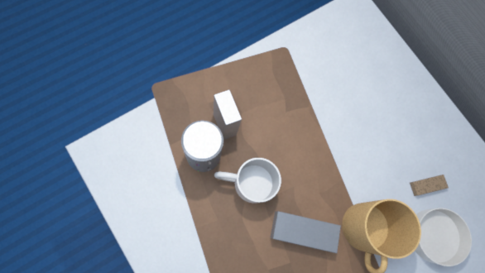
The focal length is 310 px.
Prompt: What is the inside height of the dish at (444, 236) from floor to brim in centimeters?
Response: 2.5

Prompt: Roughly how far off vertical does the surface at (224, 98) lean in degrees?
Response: 90

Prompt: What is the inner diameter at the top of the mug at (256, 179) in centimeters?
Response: 7.1

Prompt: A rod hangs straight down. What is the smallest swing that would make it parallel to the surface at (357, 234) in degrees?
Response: 1

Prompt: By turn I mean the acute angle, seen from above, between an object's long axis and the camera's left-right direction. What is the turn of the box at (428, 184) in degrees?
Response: 14

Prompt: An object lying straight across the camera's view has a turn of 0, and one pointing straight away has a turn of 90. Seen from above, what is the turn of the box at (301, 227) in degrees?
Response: 12

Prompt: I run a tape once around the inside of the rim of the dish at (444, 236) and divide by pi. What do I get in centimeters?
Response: 10.0

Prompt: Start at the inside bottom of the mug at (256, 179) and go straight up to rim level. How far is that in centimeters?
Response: 5.8

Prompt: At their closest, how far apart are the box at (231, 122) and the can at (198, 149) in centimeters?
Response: 1.6

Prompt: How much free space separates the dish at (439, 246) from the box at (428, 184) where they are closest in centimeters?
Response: 2.9

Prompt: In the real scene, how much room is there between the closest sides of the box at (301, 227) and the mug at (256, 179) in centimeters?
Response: 2.7

